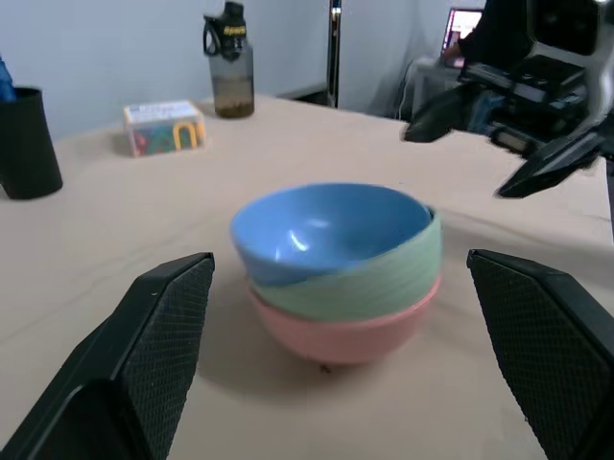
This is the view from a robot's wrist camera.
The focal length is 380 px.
What is the distance between the camera and pixel (205, 275)? Round it. -> 10 centimeters
How far away does pixel (53, 150) sit from the point where this was shot? Round it. -> 49 centimeters
What's the z-distance of pixel (177, 404) from the camera? Round it. -> 8 centimeters
Is pixel (395, 328) more in the foreground than pixel (123, 418)? Write 1 for yes and 0 for no. -> 0
What distance separates pixel (342, 335) from the camera? Round it. -> 21 centimeters
what depth is pixel (339, 310) at
Round it. -> 20 centimeters
Distance, pixel (339, 310) to pixel (395, 328)? Round it. -> 4 centimeters
